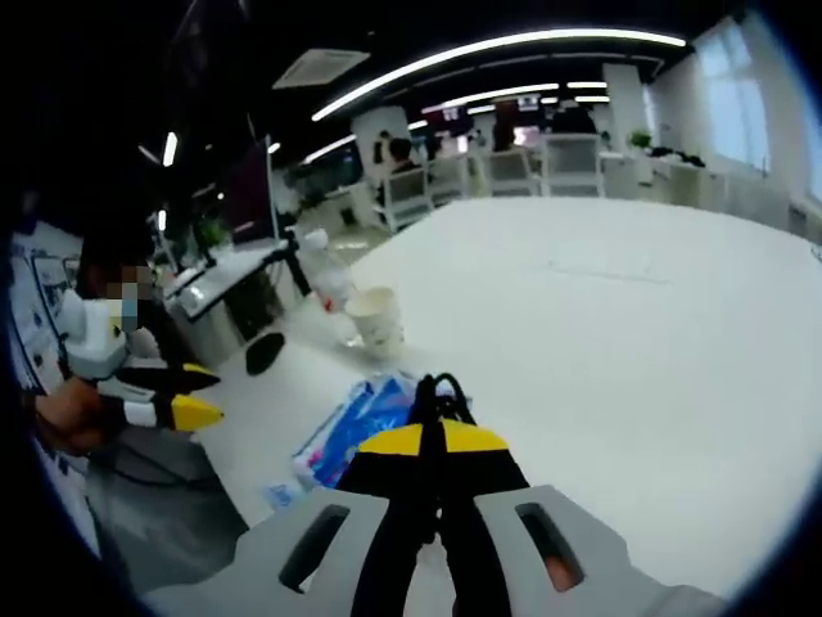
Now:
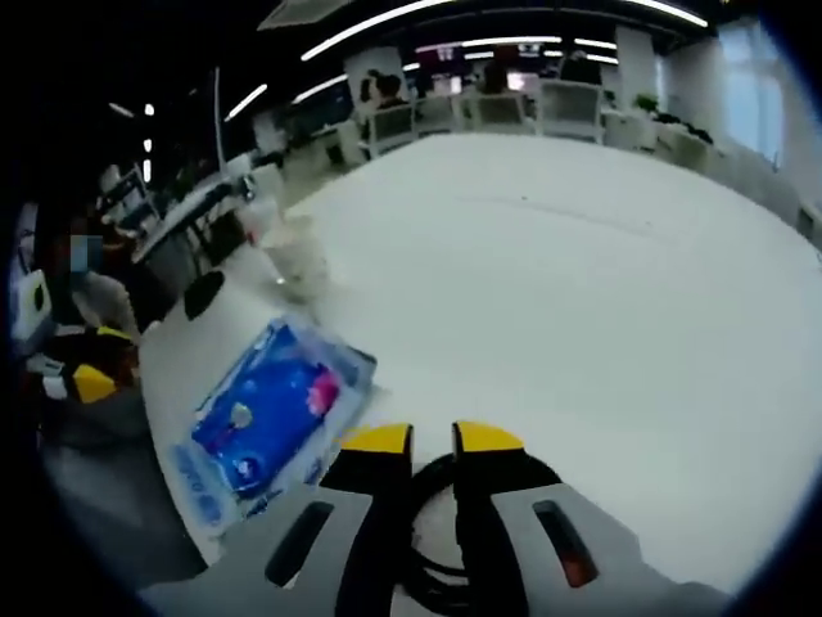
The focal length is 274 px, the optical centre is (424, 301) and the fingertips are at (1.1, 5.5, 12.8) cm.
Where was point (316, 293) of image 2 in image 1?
[393, 355]
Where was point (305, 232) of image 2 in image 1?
[387, 302]
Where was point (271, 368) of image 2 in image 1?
[379, 415]
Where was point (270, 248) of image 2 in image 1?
[360, 317]
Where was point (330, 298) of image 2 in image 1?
[405, 359]
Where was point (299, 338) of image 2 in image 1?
[405, 391]
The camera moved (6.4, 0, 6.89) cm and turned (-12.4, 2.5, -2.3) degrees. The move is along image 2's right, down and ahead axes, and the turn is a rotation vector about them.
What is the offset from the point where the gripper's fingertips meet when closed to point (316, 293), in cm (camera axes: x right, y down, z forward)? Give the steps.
Same point in image 1: (393, 355)
Lens distortion: too large to triangulate
Depth: about 29.0 cm
Right of the camera: about -12.1 cm
Down from the camera: about -0.9 cm
Offset = (right, down, depth) - fingertips = (-12.1, -0.9, 29.0) - (1.1, 5.5, 12.8) = (-13.2, -6.4, 16.2) cm
Would closing now pinch that exact spot? no
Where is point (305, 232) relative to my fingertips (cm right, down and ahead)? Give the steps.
Same point in image 1: (387, 302)
Lens distortion: too large to triangulate
Depth: about 24.4 cm
Right of the camera: about -11.7 cm
Down from the camera: about -6.8 cm
Offset = (right, down, depth) - fingertips = (-11.7, -6.8, 24.4) - (1.1, 5.5, 12.8) = (-12.8, -12.3, 11.6) cm
Would closing now pinch that exact spot? no
